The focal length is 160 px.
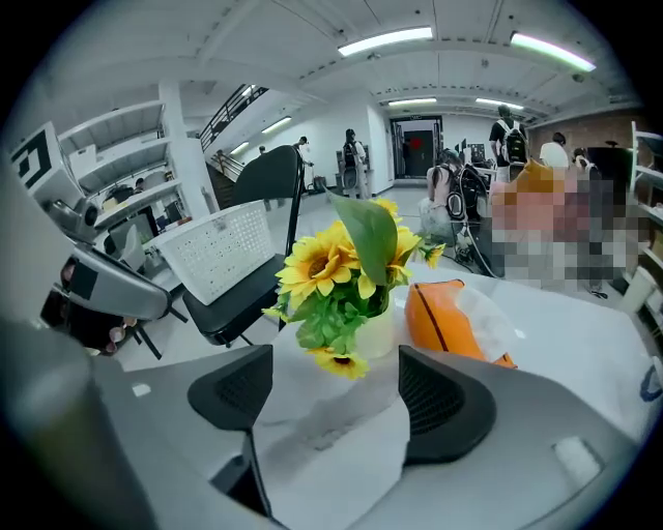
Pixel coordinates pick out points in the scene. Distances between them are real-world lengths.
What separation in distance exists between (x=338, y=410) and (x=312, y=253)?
0.621ft

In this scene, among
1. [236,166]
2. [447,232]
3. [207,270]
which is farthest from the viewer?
[236,166]

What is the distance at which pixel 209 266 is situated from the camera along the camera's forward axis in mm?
367

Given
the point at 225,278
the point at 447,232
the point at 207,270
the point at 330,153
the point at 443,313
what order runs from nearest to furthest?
the point at 443,313 → the point at 207,270 → the point at 225,278 → the point at 447,232 → the point at 330,153

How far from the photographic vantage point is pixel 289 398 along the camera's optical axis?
166 mm

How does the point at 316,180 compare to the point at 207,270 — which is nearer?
the point at 207,270

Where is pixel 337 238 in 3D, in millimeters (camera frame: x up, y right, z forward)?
(32, 5, 158)

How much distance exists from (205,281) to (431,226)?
1533 millimetres

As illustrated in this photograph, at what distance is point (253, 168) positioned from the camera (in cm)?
51.7

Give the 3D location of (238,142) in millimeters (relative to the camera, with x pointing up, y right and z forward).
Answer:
(4394, -3205, 4000)

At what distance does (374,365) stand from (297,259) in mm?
172

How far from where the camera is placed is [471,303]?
0.455ft

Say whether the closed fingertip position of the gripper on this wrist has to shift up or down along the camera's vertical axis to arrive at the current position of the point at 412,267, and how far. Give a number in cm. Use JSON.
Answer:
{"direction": "up", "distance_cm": 6.0}

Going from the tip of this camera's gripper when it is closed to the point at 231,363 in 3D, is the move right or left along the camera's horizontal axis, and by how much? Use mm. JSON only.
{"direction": "left", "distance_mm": 40}

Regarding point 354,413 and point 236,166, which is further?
point 236,166

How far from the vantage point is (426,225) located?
1273mm

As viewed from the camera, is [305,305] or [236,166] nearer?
[305,305]

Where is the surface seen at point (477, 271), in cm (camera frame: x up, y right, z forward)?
(-1.0, 103.8, 88.8)

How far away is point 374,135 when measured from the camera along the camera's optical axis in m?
3.17

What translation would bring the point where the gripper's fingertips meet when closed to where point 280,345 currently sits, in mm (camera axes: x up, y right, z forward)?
(-71, -79, 130)

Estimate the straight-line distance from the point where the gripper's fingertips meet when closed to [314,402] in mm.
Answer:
124

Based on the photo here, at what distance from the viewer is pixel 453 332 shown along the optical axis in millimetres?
129

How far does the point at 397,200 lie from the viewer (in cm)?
309.2

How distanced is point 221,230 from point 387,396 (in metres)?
0.51

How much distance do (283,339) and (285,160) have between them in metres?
0.49

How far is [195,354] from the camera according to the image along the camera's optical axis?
0.69m

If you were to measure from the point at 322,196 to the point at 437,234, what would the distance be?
3020 millimetres
